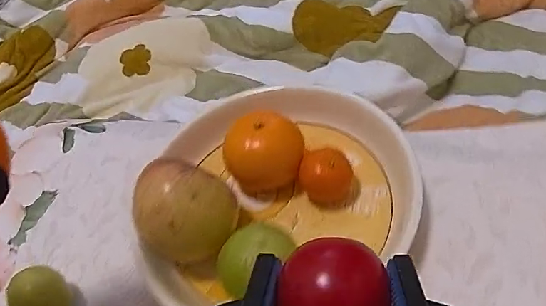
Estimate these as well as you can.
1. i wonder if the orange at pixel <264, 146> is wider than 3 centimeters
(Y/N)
Y
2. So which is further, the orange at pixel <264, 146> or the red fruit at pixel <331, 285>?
The orange
